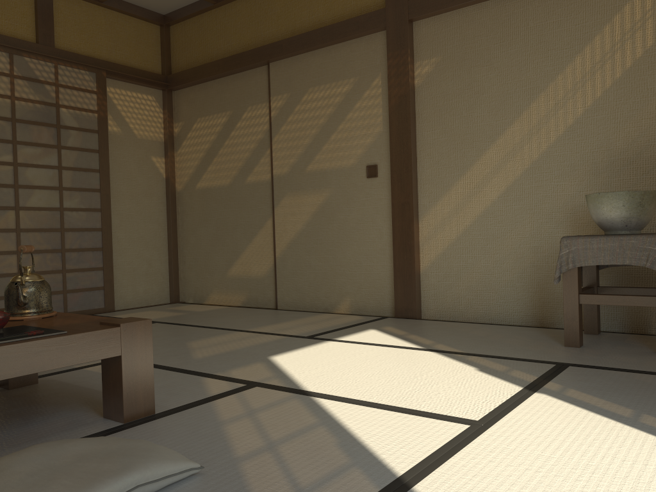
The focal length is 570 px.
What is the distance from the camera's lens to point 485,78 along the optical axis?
3935 mm

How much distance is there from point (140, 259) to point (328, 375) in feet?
12.0

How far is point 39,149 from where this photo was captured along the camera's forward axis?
4810 mm

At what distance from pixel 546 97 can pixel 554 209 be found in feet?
2.40

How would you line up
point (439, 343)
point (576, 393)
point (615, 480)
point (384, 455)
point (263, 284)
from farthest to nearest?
point (263, 284) > point (439, 343) > point (576, 393) > point (384, 455) > point (615, 480)

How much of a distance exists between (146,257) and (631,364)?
4532mm

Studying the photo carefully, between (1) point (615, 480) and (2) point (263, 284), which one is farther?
(2) point (263, 284)

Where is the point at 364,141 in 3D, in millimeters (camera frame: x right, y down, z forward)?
(295, -840, 4555)

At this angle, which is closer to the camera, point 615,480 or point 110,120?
point 615,480

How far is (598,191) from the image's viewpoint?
353 centimetres

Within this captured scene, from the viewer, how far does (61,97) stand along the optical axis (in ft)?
16.3

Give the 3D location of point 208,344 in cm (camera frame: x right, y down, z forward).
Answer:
(-73, 60, 346)

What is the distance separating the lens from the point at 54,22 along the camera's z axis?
503 centimetres

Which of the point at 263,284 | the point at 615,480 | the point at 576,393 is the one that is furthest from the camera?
the point at 263,284

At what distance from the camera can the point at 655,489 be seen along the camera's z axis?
4.45 feet

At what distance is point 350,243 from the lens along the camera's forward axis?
4.67 meters

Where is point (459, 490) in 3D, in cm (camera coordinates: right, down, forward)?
(32, 60, 139)

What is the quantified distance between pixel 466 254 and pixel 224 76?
9.84 feet

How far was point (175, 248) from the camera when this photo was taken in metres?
5.97

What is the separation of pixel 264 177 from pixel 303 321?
5.28ft

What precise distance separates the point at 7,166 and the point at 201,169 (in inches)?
69.4

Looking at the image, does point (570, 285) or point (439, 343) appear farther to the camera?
point (439, 343)

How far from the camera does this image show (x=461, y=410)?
201 cm
